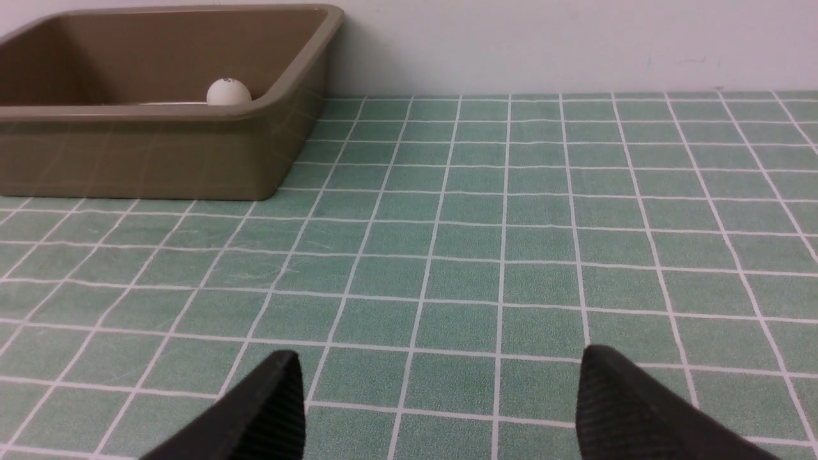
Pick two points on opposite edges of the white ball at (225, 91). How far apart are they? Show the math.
Actual size ≈ 3.6 cm
Opposite edges: (208, 91), (248, 91)
Apparent size = 248 - 208 = 40 px
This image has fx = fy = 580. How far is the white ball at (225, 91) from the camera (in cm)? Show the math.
Distance from the camera = focal length * actual size / apparent size = 580 * 3.6 / 40 = 52.2 cm
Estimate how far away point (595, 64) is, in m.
0.549
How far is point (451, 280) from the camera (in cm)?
36.6
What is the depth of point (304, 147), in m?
0.519
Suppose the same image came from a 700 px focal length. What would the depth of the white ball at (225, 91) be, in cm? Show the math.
Distance from the camera = focal length * actual size / apparent size = 700 * 3.6 / 40 = 63.0 cm
